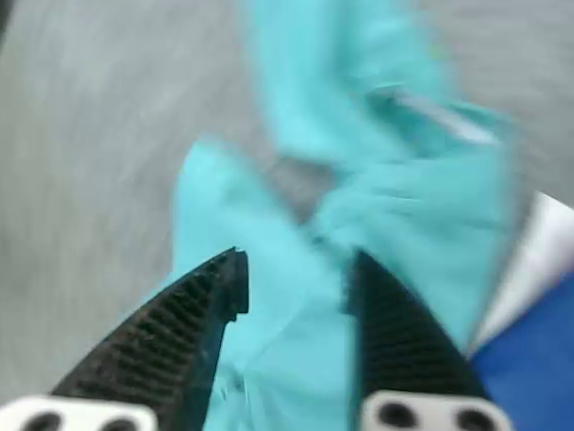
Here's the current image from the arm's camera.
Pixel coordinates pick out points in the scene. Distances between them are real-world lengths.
the spot at (x=238, y=240) to the spot at (x=93, y=127) straight line: 9.9 centimeters.
the spot at (x=138, y=145) depth (from camera): 24.9 centimeters.
the spot at (x=569, y=374) distance from viewpoint: 23.5 centimeters.
the spot at (x=26, y=8) observed depth: 23.8 centimeters.
the spot at (x=105, y=78) z-depth: 24.4 centimeters.
the spot at (x=569, y=374)–the spot at (x=138, y=145) distance: 24.9 centimeters.
the spot at (x=93, y=127) depth value: 24.7 centimeters.
distance the spot at (x=495, y=81) to the spot at (x=26, y=8): 25.4 centimeters.
